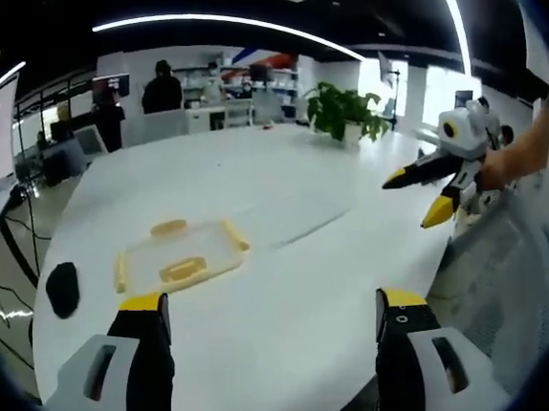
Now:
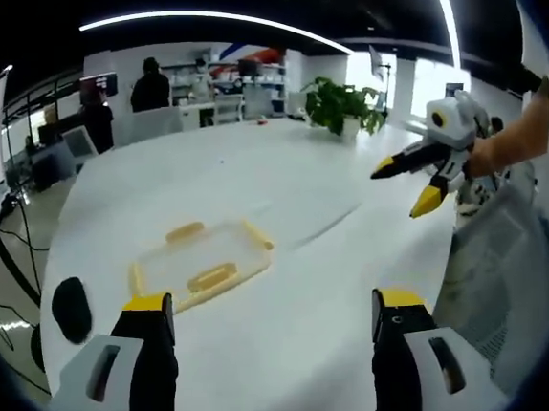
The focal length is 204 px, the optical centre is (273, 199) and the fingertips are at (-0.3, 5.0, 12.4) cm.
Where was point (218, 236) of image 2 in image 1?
[197, 235]
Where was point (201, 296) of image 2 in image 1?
[171, 286]
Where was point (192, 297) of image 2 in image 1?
[163, 286]
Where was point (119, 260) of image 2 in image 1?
[111, 249]
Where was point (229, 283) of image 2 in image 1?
[198, 277]
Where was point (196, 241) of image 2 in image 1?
[177, 238]
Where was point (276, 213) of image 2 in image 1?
[260, 216]
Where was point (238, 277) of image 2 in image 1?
[208, 272]
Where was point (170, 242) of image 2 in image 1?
[154, 236]
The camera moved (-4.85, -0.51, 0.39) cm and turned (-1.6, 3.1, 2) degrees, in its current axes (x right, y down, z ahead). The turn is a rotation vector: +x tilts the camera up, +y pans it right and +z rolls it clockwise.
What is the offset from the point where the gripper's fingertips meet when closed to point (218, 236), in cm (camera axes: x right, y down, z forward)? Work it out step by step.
Match in image 1: (197, 235)
Lens distortion: too large to triangulate
Estimated depth ≈ 30.3 cm
Right of the camera ≈ -8.4 cm
Down from the camera ≈ 5.7 cm
Offset = (right, down, depth) - fingertips = (-8.4, 5.7, 30.3) - (-0.3, 5.0, 12.4) = (-8.1, 0.7, 17.9) cm
Between the fingers? no
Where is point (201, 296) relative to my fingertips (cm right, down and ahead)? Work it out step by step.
Match in image 1: (171, 286)
Lens distortion: too large to triangulate
Estimated depth ≈ 20.0 cm
Right of the camera ≈ -8.1 cm
Down from the camera ≈ 10.9 cm
Offset = (right, down, depth) - fingertips = (-8.1, 10.9, 20.0) - (-0.3, 5.0, 12.4) = (-7.8, 5.9, 7.6) cm
Between the fingers? no
